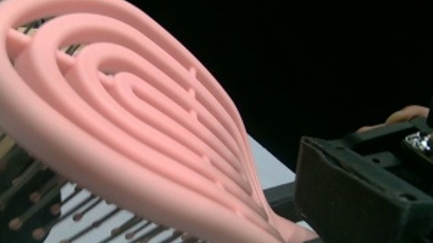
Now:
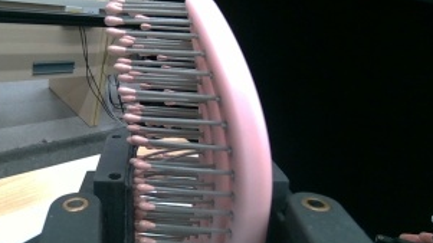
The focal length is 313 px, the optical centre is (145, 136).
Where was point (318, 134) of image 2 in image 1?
[249, 83]
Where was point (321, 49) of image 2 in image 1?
out of view
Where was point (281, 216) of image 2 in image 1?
on the gripper
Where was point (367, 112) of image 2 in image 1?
[297, 66]
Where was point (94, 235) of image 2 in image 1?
on the gripper
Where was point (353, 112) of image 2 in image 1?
[285, 64]
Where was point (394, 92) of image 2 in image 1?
[324, 48]
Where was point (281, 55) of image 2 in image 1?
out of view
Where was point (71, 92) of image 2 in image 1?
out of view
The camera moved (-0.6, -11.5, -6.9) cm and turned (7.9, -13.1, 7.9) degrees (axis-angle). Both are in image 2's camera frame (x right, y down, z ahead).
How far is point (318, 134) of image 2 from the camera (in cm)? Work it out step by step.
Match in image 1: (249, 83)
Lens distortion: small
Corrected for the turn = (249, 83) rotated by (-7.9, 13.1, -7.9) degrees = (327, 103)
Shift in y = 103 - 134 = -31 px
Pixels from centre = 103 - 136 = -33 px
Depth = (focal length * move down - pixels from centre * move ahead) / shift = (313 * (-11.5) - (-33) * (-6.9)) / (-31) = (-3599.5 - 227.7) / (-31) = -3827.2 / (-31) = 123.5 cm
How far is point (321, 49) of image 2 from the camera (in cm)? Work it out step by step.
Match in image 1: out of view, so can't triangulate
Depth ≈ 113.6 cm
